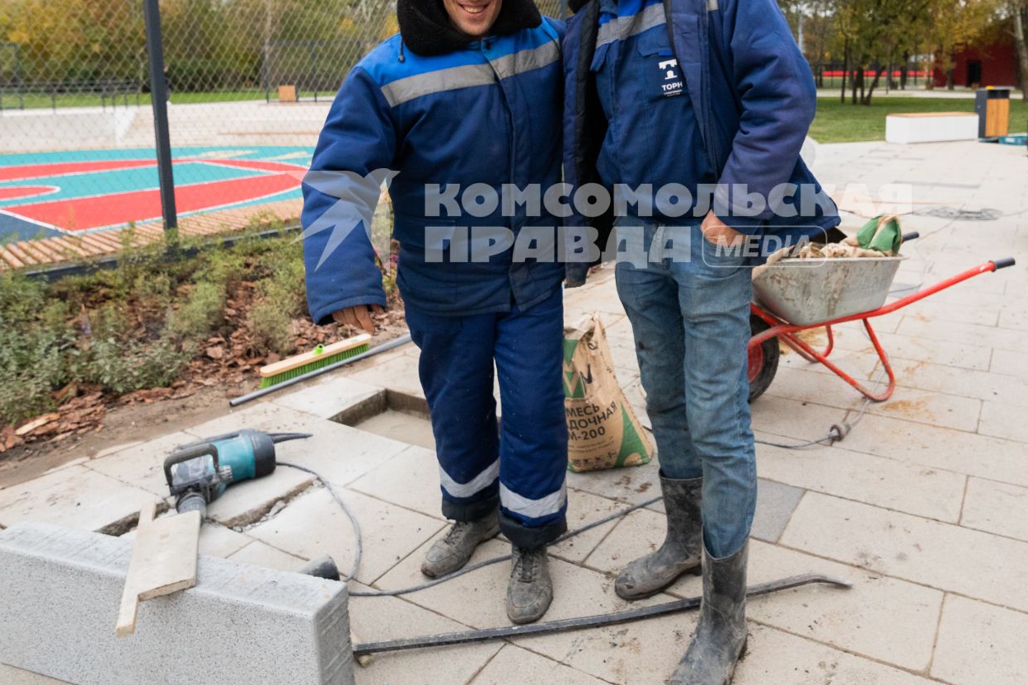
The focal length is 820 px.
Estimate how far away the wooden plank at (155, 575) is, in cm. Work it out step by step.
Opposite edges: (153, 502), (125, 636)
Real size ≈ 30.3 cm
Size in the image = √((153 − 125)² + (636 − 502)²) = 137 px
Depth = focal length × real size / size in the image = 820 × 30.3 / 137 = 181.4 cm
